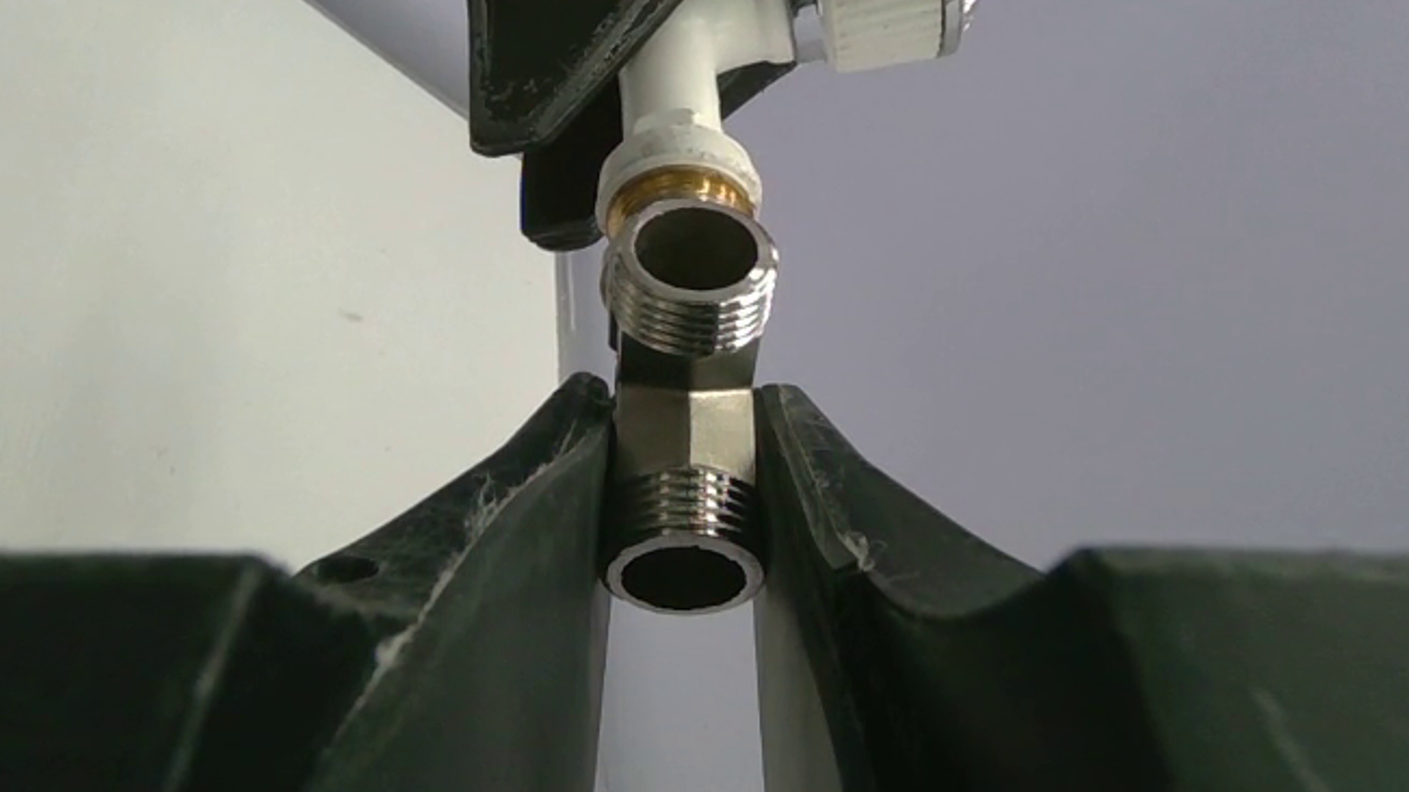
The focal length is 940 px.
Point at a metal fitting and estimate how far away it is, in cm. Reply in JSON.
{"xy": [691, 254], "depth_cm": 12.6}
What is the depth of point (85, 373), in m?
0.522
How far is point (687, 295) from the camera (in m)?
0.118
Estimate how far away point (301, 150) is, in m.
0.730
